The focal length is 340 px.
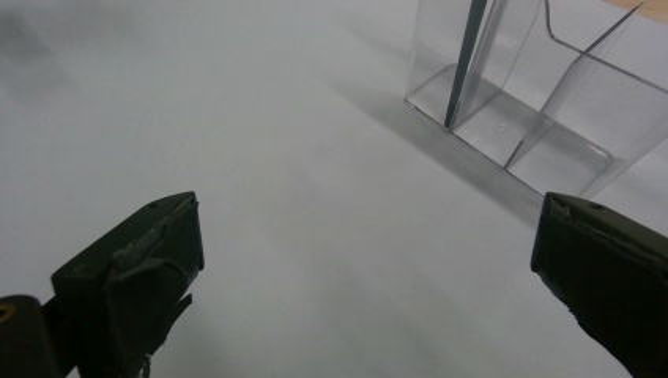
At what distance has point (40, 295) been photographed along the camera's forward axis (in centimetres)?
18.6

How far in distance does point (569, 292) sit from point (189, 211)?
9.0 centimetres

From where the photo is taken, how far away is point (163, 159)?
23.0 centimetres

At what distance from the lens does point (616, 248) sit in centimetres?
6.6

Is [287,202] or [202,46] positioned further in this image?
[202,46]

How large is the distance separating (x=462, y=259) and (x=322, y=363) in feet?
0.294

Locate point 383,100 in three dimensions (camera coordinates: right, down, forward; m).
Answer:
(0.036, -0.063, 0.245)

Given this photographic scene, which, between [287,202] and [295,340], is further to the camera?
[287,202]

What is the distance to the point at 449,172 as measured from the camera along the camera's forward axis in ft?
0.692

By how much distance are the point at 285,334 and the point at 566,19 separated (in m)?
0.326

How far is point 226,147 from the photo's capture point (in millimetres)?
231

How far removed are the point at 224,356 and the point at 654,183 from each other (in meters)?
0.259

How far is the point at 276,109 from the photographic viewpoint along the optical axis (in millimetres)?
246

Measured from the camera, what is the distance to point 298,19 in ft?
0.990

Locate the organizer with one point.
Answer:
(534, 95)

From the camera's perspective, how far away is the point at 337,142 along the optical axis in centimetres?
22.8

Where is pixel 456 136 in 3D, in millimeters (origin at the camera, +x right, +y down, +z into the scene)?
(80, -34, 223)
